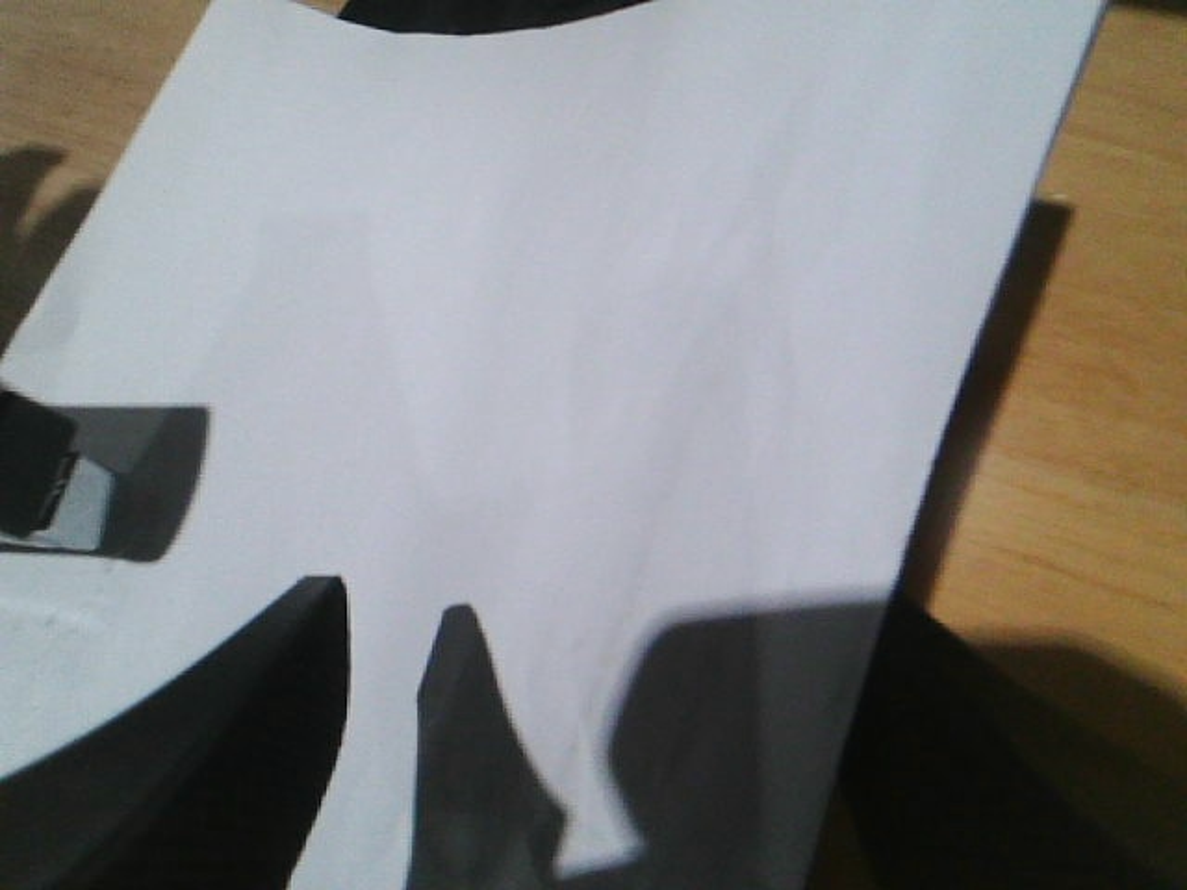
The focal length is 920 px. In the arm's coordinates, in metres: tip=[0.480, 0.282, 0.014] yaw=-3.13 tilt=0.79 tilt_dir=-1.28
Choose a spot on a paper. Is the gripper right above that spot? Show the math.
Paper: pixel (570, 329)
Spot straight below the gripper: (624, 663)
Gap right in the image ≈ -0.010 m
Gap up in the image ≈ 0.060 m
Image right, in the arm's axes = (cos(yaw), sin(yaw)) = (cos(-3.13), sin(-3.13)) = (-1.000, -0.012)
Image up, in the arm's axes = (-sin(yaw), cos(yaw)) = (0.012, -1.000)
Move = gap right * image right + gap up * image up = -0.010 * (-1.000, -0.012) + 0.060 * (0.012, -1.000) = (0.011, -0.060) m
Goal = tip + move = (0.480, 0.282) + (0.011, -0.060) = (0.491, 0.222) m
Distance to move = sqrt(0.011^2 + (-0.060)^2) = 0.061 m
Lined up (within 0.02 m)? 0.061 >= 0.02, so no
